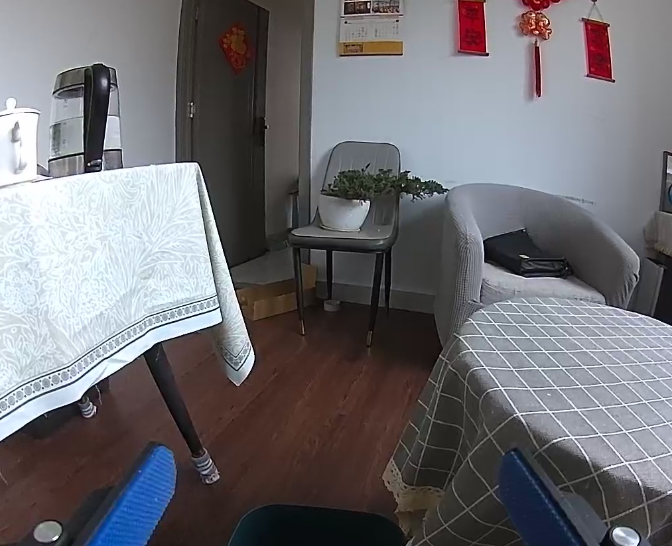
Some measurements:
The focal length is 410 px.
- How far does the camera sit from the spot at pixel (64, 89)?
- ~555 millimeters.
- Q: distance between the spot at pixel (342, 351) and the spot at pixel (567, 295)?
- ~877 millimeters.
- the spot at pixel (312, 448) further than 400 millimeters from cam
- Yes.
- Is the spot at pixel (342, 351) more than 3000 millimeters from where the picture was taken?
- No.
- At what distance from the camera does the spot at pixel (109, 306) appear?
- ~514 millimeters.
